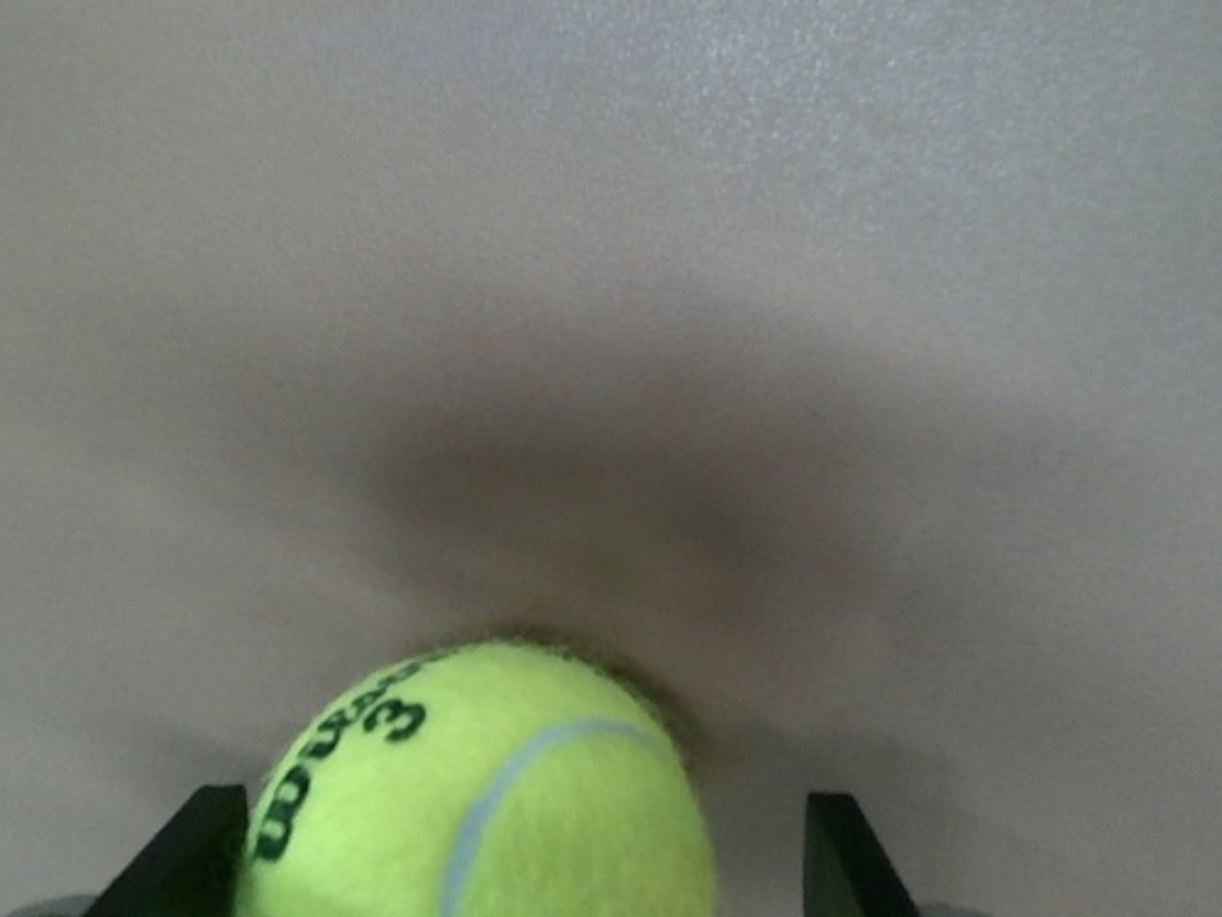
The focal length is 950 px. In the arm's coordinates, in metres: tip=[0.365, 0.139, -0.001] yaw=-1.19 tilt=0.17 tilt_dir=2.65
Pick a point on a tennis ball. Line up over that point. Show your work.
Tennis ball: at (480, 871)
Going straight down, the gripper lands at: (541, 796)
Gap right in the picture: about 0.002 m
Gap up in the picture: about 0.022 m, ignoring height (the point only appears below the landing spot because of the viewpoint)
Picture right, in the arm's axes = (cos(yaw), sin(yaw)) = (cos(-1.19), sin(-1.19)) = (0.372, -0.928)
Picture up, in the arm's axes = (-sin(yaw), cos(yaw)) = (0.928, 0.372)
Move = gap right * picture right + gap up * picture up = 0.002 * (0.372, -0.928) + 0.022 * (0.928, 0.372) = (0.021, 0.006) m
New position = tip + move = (0.365, 0.139) + (0.021, 0.006) = (0.386, 0.145) m
Length of the move = sqrt(0.021^2 + 0.006^2) = 0.022 m
Lined up to begin with (within 0.02 m)? 0.022 >= 0.02, so no
